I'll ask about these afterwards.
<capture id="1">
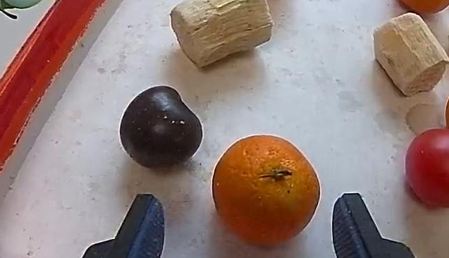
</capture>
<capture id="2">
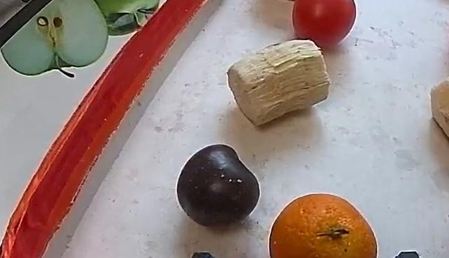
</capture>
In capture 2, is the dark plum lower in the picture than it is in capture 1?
yes
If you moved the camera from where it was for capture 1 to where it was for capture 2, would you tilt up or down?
up
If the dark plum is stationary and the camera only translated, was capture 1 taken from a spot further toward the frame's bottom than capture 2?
yes
